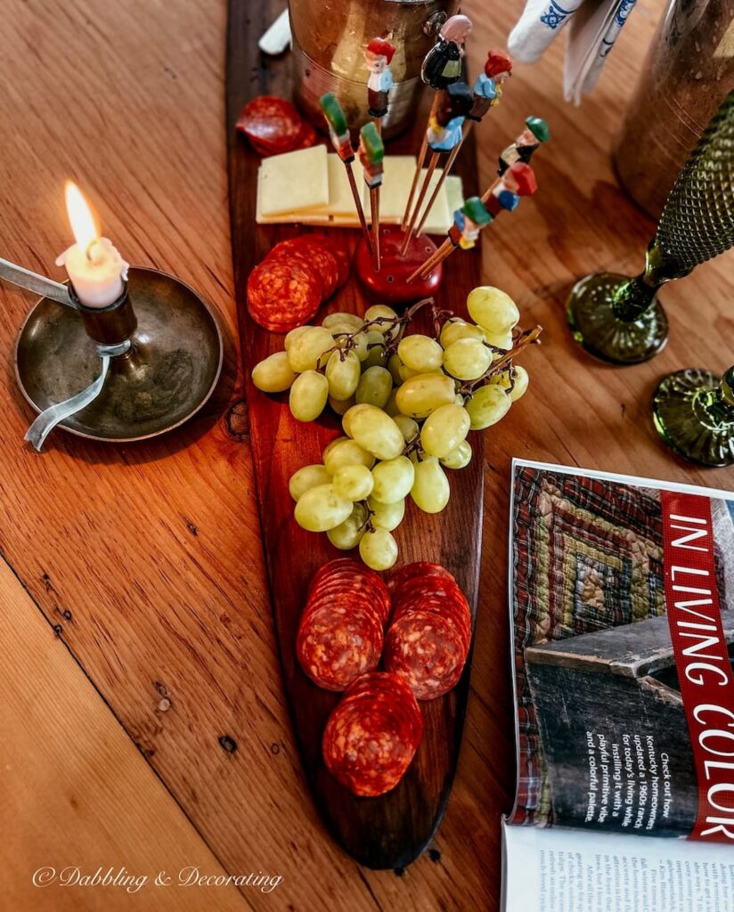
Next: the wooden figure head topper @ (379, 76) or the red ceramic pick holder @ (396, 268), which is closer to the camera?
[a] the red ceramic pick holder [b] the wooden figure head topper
b
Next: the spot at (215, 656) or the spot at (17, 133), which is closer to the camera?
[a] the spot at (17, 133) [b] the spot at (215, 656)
b
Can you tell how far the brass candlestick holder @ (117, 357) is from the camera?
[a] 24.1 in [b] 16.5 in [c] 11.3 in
a
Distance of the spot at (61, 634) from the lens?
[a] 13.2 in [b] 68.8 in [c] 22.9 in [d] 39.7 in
c
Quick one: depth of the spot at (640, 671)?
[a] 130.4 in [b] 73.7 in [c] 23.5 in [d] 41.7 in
c
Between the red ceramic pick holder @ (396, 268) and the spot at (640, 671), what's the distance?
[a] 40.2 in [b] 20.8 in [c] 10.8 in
c
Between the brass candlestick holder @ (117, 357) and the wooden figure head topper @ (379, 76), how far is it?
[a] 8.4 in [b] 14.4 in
a
